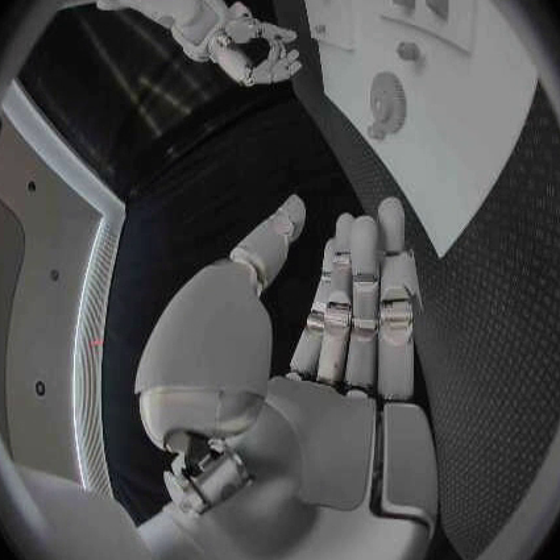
Question: Tell me if the surface at (432, 291) is beyond 0.1 m from the camera. (Y/N)
Answer: Y

Question: What's the depth of the surface at (153, 165) in this frame? Tell me briefly.
Answer: Somewhere near 1.29 m.

Question: Which is nearer to us in this shot, the surface at (140, 165) or the surface at (401, 141)? Answer in a sentence.
Answer: The surface at (401, 141) sits closer.

Question: Compute the depth of the surface at (382, 150) in camera coordinates. Tell me briefly.
Answer: Roughly 0.22 m from the viewpoint.

